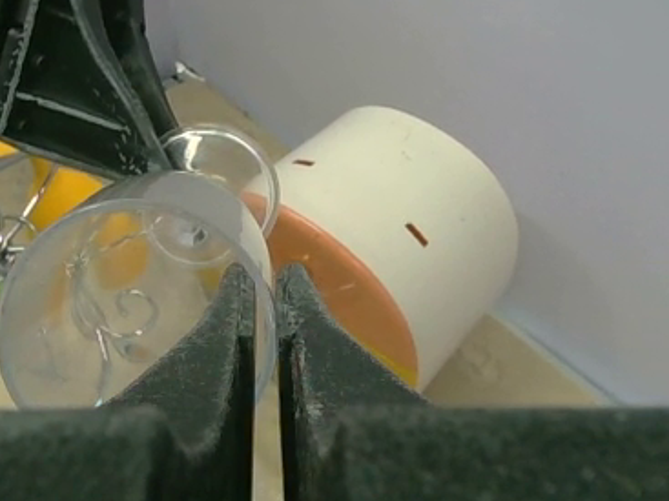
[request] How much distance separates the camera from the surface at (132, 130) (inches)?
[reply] around 12.2 in
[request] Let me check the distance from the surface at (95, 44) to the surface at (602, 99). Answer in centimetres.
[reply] around 45.1 cm
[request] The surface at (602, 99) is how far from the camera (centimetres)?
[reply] around 60.6 cm
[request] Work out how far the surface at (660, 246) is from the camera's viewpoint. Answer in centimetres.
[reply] around 64.3 cm
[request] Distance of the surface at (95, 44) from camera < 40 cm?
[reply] yes
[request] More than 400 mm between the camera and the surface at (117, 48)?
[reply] no
